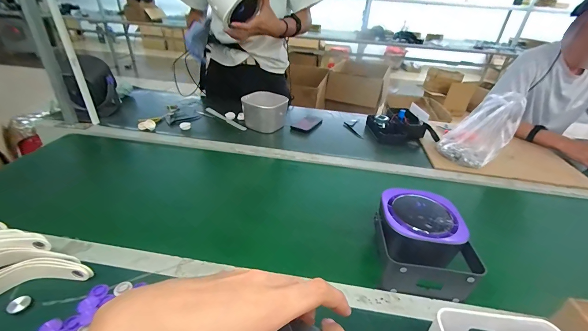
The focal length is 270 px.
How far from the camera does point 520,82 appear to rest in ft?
3.511

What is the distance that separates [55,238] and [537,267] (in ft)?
4.255

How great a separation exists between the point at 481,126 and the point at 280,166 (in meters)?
0.669

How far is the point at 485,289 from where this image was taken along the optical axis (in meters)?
0.982

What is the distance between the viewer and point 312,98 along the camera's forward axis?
170.2 cm

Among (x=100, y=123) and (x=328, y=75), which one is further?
(x=328, y=75)

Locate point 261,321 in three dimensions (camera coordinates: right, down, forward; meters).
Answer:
(-0.020, 0.096, 0.169)

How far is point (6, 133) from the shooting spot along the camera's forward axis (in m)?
1.425

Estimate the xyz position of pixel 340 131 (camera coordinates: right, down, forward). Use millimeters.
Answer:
(168, -125, 999)

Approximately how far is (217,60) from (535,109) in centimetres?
131.0

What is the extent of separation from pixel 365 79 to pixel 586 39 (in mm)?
1133

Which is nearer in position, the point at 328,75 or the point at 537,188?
the point at 537,188

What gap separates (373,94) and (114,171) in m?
1.669

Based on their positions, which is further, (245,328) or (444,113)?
(444,113)

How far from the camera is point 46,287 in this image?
432mm

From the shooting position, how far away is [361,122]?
3.477 feet

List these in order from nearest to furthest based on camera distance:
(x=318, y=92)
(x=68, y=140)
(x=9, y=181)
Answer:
(x=9, y=181), (x=68, y=140), (x=318, y=92)

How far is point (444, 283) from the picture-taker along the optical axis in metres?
0.434

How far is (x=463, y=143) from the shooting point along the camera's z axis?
85.6cm

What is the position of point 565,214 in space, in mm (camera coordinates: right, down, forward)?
(840, 152, 846)

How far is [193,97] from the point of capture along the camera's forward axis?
1180mm

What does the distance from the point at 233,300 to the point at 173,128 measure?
86.6 centimetres

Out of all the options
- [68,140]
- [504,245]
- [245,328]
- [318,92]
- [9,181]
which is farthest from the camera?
[318,92]
